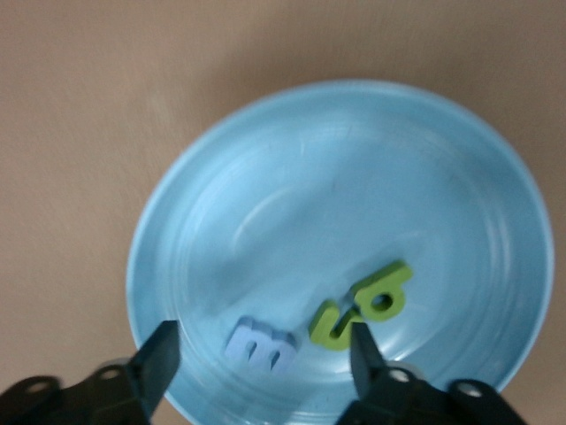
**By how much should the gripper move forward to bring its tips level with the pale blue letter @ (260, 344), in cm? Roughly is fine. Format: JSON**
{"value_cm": 2}

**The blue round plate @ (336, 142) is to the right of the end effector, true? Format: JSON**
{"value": true}

